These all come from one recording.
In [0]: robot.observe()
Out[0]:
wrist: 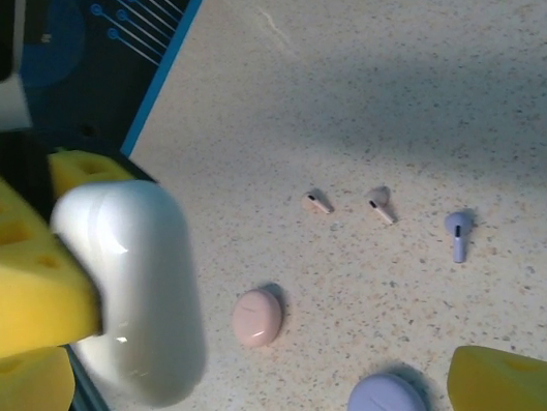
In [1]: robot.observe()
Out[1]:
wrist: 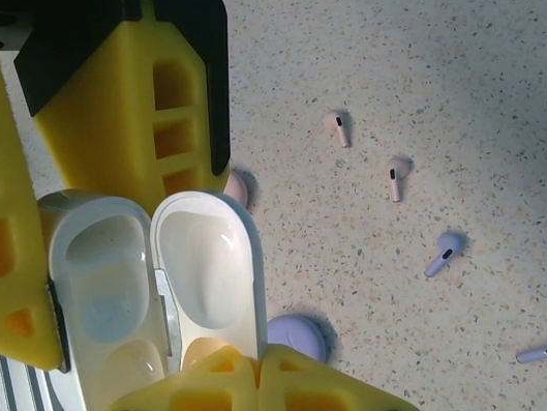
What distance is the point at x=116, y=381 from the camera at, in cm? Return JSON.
{"result_cm": 8.2}
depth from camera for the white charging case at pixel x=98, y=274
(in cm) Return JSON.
{"result_cm": 7.8}
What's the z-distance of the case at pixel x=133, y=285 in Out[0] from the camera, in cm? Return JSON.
{"result_cm": 8.9}
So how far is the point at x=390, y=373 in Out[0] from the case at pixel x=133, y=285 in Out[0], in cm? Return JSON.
{"result_cm": 22.9}
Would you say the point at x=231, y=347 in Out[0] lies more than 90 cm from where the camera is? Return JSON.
{"result": false}
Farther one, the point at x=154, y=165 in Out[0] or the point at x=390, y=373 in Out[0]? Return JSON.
{"result": "point at x=154, y=165 in Out[0]"}
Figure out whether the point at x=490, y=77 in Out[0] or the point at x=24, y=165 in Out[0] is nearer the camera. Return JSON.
{"result": "point at x=24, y=165 in Out[0]"}
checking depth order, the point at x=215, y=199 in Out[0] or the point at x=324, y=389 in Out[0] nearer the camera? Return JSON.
{"result": "point at x=324, y=389 in Out[0]"}
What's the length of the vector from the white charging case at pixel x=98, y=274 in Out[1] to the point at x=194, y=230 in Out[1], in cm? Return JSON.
{"result_cm": 2.1}
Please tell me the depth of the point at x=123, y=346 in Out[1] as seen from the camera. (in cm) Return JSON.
{"result_cm": 8.2}
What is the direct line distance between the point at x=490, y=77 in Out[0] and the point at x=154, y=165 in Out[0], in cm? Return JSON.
{"result_cm": 45.1}
